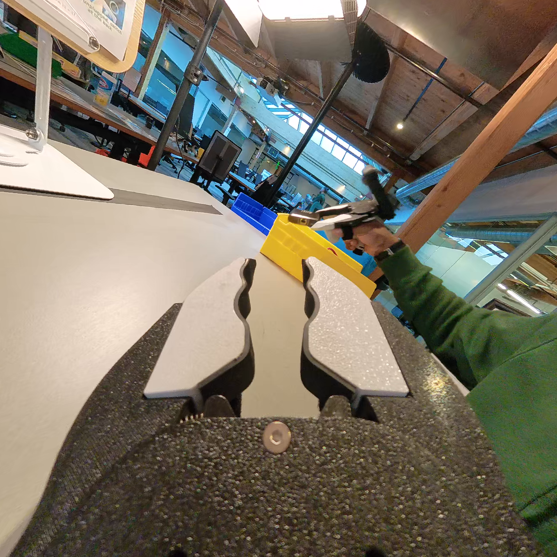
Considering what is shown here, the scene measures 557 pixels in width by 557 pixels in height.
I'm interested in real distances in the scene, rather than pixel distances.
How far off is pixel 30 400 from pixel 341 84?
1.87 metres

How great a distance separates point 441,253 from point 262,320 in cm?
480.5

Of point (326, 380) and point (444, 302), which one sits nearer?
point (326, 380)

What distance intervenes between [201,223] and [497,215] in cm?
429.6

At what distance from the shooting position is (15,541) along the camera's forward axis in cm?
8.3

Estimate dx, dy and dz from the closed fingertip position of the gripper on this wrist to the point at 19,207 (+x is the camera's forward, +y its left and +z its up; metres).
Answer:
(0.075, 0.243, 0.056)

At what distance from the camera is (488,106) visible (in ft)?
9.77

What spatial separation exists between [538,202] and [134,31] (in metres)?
4.04

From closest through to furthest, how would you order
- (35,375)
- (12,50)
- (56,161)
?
1. (35,375)
2. (56,161)
3. (12,50)

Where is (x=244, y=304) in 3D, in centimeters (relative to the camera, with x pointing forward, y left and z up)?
(10.1, 1.5, -1.1)

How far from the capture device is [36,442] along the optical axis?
0.11 meters

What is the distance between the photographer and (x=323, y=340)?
0.252 ft

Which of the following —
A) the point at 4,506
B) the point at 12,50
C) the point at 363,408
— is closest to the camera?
the point at 363,408

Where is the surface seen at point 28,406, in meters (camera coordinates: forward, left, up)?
(0.113, 0.121, -0.062)

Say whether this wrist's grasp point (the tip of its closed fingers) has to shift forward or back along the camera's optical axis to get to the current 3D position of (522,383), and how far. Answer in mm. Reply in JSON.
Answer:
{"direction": "forward", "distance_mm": 144}

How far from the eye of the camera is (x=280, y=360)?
26.4cm

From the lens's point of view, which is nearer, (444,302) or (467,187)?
(444,302)

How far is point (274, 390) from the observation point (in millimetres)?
221

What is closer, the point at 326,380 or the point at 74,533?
the point at 74,533

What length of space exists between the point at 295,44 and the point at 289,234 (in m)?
0.51

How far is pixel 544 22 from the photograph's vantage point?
146.3cm

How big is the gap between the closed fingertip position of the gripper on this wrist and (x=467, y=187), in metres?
2.00

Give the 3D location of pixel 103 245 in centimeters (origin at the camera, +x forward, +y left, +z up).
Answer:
(24.6, 18.5, 3.5)

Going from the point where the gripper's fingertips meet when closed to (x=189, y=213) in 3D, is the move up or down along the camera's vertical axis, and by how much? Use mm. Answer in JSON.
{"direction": "up", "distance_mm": 130}

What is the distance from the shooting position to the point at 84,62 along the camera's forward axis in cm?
273.7

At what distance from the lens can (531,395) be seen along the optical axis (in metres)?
0.27
